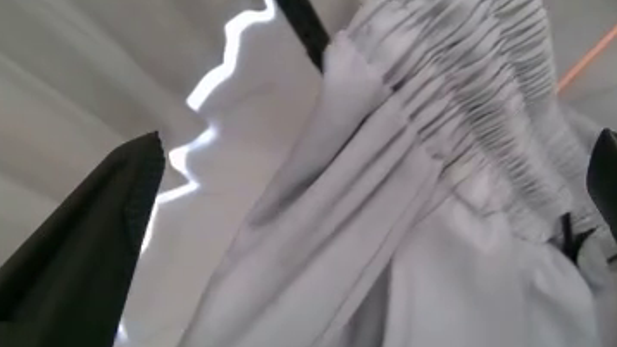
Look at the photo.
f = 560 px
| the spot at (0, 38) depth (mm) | 1091 |
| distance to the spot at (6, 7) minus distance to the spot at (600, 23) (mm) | -176 |
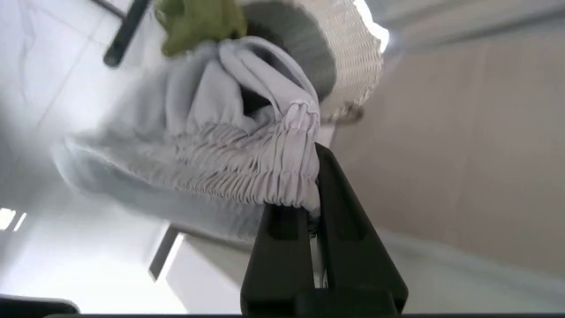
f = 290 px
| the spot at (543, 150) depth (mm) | 811 |
